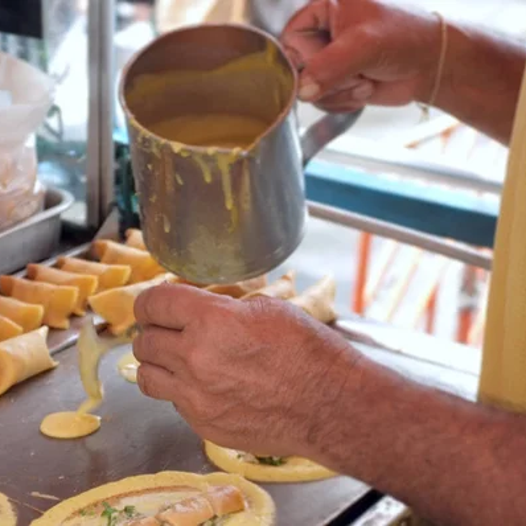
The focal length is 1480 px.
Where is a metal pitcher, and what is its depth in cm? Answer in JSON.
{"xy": [229, 175], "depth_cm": 70.0}
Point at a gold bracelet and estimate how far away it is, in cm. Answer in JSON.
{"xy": [438, 69], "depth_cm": 85.0}
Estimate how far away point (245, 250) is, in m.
0.727
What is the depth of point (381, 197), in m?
1.090
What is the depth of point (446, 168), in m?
1.056
